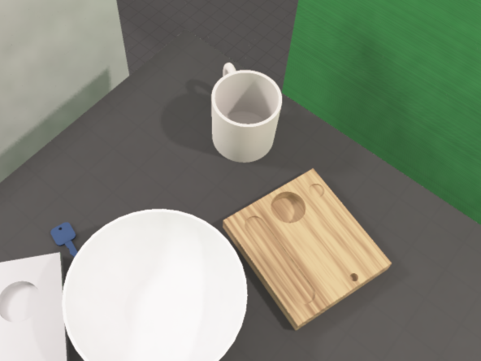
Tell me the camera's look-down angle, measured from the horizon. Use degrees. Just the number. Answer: 61
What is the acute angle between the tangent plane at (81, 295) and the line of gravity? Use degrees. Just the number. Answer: 32
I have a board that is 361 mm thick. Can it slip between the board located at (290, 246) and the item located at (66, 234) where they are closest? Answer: no
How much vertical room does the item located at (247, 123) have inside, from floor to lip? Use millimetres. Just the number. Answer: 79
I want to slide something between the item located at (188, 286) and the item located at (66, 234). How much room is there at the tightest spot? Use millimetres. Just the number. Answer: 39
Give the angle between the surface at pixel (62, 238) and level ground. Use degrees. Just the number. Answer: 1
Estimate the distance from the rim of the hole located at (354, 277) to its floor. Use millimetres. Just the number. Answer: 8
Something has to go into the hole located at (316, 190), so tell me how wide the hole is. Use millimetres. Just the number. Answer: 19
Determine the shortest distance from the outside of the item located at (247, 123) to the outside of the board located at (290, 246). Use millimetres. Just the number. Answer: 55
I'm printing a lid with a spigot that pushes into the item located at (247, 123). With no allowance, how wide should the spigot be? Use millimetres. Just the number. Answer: 78
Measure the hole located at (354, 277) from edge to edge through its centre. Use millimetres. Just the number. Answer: 10
